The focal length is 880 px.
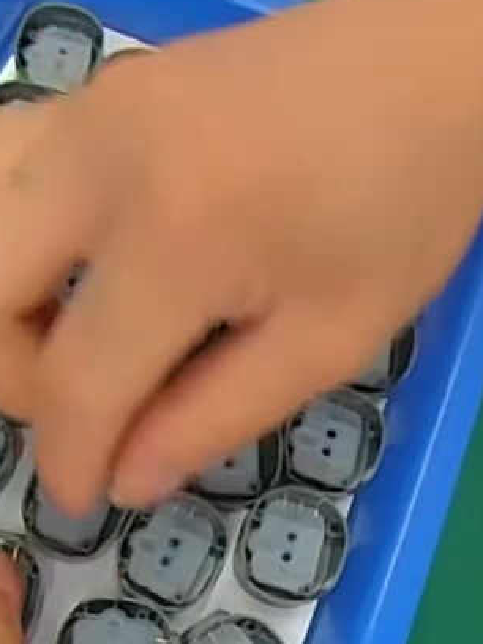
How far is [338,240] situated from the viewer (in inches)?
6.01

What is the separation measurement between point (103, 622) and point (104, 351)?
0.271 ft

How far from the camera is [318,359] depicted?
0.557 feet

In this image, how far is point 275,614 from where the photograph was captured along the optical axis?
215 millimetres

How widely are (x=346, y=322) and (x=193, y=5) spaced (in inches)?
5.65

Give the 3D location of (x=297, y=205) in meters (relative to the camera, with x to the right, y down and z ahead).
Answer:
(0.009, -0.018, 0.145)

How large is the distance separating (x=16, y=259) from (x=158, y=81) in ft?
0.13

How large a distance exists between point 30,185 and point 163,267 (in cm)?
3.3

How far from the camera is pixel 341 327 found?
0.17 meters

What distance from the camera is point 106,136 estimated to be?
154 mm

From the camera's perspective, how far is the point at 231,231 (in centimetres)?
14.3

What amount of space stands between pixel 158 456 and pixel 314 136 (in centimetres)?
6.9

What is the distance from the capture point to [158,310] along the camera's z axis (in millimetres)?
148

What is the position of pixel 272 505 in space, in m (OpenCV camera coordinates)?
(0.008, 0.046, 0.220)

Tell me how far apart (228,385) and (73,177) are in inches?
1.90

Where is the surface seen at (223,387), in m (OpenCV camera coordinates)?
(-0.004, 0.013, 0.170)

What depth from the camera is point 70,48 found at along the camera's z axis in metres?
0.27

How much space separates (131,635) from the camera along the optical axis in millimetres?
200
